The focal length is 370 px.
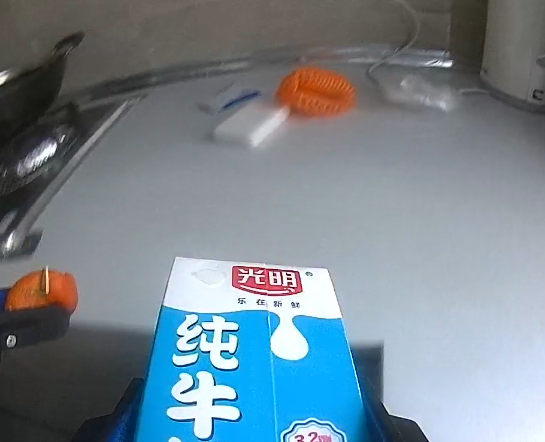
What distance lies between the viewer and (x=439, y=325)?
0.772ft

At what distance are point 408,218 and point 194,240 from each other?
196 mm

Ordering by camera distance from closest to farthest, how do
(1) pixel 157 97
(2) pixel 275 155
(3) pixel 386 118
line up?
1. (2) pixel 275 155
2. (3) pixel 386 118
3. (1) pixel 157 97

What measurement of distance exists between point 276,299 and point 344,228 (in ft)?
0.674

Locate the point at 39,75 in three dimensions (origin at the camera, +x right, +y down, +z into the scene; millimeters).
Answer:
(-356, -252, 471)

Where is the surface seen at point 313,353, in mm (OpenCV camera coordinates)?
(13, 40, 107)

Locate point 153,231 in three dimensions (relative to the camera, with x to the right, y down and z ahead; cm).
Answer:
(-11.9, 0.8, 35.6)

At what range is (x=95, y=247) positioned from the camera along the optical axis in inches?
13.97

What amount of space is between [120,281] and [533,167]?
477 millimetres

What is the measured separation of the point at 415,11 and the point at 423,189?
44.1 centimetres

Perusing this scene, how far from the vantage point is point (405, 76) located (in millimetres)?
468

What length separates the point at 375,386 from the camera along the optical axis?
212 millimetres

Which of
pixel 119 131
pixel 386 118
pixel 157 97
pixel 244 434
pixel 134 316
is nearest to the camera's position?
pixel 244 434

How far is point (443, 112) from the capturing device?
0.473 m

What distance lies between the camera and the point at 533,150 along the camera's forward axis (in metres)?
0.393

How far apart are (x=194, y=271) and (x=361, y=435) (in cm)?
8.2

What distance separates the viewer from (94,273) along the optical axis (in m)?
0.325

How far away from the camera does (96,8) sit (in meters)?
0.620

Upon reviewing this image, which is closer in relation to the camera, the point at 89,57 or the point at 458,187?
the point at 458,187

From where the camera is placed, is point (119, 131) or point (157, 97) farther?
point (157, 97)

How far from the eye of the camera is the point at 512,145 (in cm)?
40.3

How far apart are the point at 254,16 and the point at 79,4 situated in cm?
37.1

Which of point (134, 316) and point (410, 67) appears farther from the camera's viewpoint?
point (410, 67)
